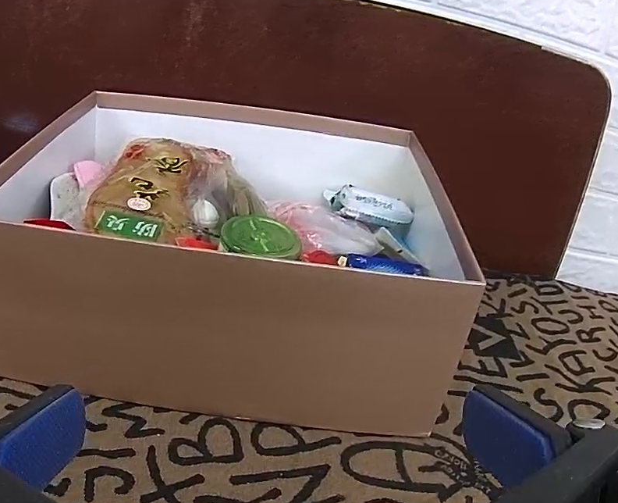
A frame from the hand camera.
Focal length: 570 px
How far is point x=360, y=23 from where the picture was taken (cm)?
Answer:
approx. 49.8 centimetres
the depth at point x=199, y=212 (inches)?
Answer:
approx. 16.6 inches
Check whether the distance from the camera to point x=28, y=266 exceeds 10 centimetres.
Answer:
yes
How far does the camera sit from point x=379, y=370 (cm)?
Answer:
approx. 32.8 centimetres
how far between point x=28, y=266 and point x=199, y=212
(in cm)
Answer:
approx. 15.3 centimetres
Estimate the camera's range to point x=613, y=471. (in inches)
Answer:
approx. 3.1 inches
